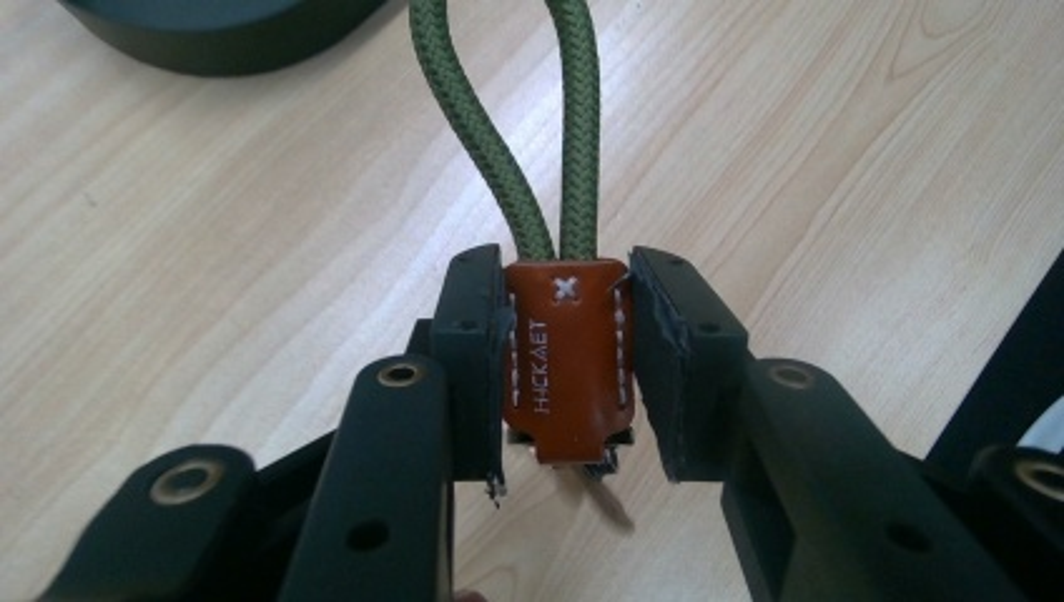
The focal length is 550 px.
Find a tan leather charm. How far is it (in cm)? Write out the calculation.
Pixel: (570, 402)
Endpoints: (569, 262), (569, 462)
Size in pixels = 462 − 262 = 200 px
Actual size ≈ 3.7 cm
Depth = focal length × actual size ÷ size in pixels = 550 × 3.7 ÷ 200 = 10.2 cm
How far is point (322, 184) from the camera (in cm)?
21.4
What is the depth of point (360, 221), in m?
0.21
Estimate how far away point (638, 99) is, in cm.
22.8
